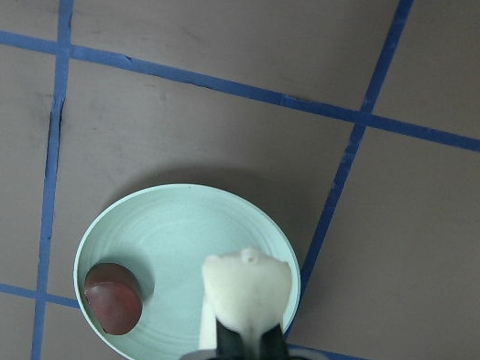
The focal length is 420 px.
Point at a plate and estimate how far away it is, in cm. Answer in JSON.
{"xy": [159, 232], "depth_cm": 37.9}
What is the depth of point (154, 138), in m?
0.350
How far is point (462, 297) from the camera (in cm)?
39.3
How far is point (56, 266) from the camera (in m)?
0.400
